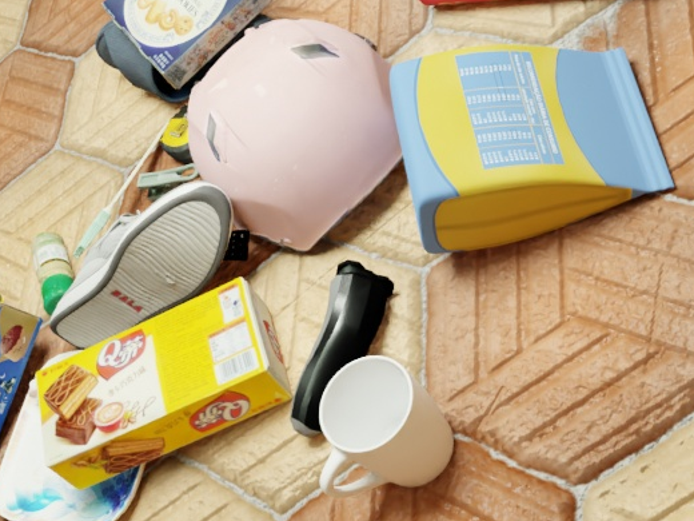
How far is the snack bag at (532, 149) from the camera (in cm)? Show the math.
Opposite edges: (403, 163), (646, 106)
Physical size across the line of sight ≈ 21.4 cm
Size in the image = √((646 - 403)² + (163 - 106)²) = 250 px
Focal length ≈ 1220 px
Depth = focal length · physical size / size in the image = 1220 · 21.4 / 250 = 104.4 cm
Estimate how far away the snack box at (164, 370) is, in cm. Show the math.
Opposite edges: (42, 438), (277, 334)
Physical size across the line of sight ≈ 24.0 cm
Size in the image = √((277 - 42)² + (438 - 334)²) = 257 px
Depth = focal length · physical size / size in the image = 1220 · 24.0 / 257 = 113.9 cm
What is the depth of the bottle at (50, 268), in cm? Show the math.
Opposite edges: (37, 234), (54, 311)
Physical size across the line of sight ≈ 8.7 cm
Size in the image = √((54 - 37)² + (311 - 234)²) = 79 px
Depth = focal length · physical size / size in the image = 1220 · 8.7 / 79 = 134.4 cm
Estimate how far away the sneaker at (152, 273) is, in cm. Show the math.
Opposite edges: (50, 326), (233, 212)
Physical size across the line of sight ≈ 21.9 cm
Size in the image = √((233 - 50)² + (326 - 212)²) = 216 px
Depth = focal length · physical size / size in the image = 1220 · 21.9 / 216 = 123.7 cm
